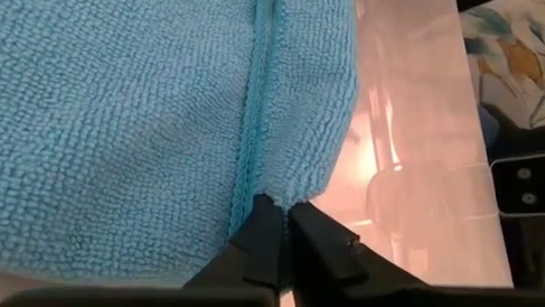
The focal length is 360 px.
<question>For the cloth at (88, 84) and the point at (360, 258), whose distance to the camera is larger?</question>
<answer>cloth at (88, 84)</answer>
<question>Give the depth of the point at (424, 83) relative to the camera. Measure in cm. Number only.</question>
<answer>26.0</answer>
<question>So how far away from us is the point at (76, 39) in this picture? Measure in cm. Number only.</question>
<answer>10.6</answer>
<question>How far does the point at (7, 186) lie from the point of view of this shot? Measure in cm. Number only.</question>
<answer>8.6</answer>
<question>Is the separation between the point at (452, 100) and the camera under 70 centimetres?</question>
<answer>yes</answer>
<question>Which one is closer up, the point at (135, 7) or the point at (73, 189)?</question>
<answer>point at (73, 189)</answer>
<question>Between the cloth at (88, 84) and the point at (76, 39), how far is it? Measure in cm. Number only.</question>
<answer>1.5</answer>
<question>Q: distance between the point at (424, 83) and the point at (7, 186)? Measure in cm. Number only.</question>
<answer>25.2</answer>
